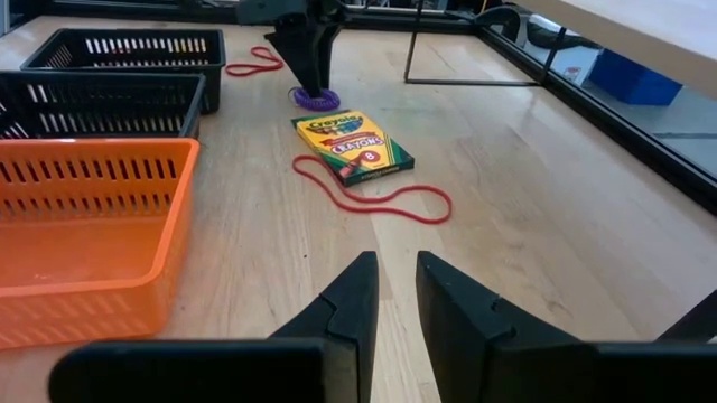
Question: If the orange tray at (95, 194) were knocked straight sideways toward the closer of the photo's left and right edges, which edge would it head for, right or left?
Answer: left

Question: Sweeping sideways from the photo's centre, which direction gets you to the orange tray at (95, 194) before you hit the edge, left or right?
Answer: left

